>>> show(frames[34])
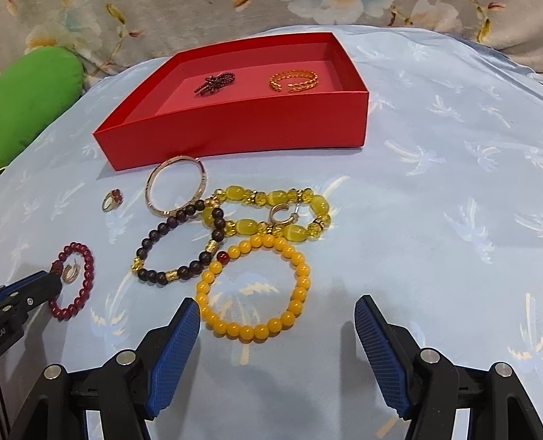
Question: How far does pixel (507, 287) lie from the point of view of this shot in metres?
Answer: 0.116

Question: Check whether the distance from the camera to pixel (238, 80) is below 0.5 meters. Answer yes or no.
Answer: Yes

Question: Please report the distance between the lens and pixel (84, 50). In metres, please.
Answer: 0.477

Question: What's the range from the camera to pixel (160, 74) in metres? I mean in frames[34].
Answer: 0.313

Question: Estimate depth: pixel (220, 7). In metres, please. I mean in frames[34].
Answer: 0.429

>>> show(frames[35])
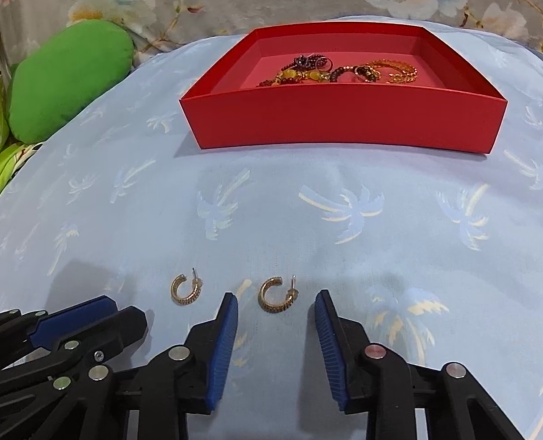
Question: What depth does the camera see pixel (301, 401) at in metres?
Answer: 0.097

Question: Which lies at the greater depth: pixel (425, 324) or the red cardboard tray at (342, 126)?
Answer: red cardboard tray at (342, 126)

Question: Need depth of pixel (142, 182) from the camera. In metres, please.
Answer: 0.211

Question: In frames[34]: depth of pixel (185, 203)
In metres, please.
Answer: 0.198

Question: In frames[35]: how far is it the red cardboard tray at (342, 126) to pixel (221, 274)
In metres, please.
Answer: 0.125

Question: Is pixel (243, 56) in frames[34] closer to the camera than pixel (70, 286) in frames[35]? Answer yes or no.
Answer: No

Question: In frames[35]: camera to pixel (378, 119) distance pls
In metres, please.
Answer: 0.165

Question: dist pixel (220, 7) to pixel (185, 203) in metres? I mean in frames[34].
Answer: 0.481

